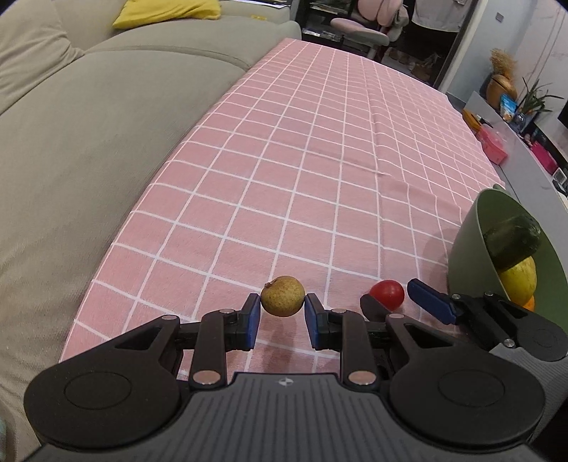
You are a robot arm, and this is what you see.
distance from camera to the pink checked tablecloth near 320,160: 309 millimeters.
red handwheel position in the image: Not in view.
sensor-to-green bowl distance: 198 millimeters.
